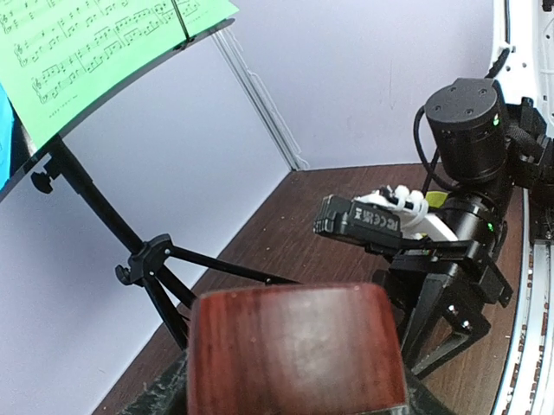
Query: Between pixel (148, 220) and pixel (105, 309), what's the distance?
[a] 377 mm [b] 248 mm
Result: b
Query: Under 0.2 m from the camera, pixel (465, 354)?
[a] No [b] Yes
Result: a
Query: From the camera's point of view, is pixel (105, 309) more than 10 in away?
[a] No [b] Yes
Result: b
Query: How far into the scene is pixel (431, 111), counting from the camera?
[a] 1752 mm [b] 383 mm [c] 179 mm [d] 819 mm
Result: c
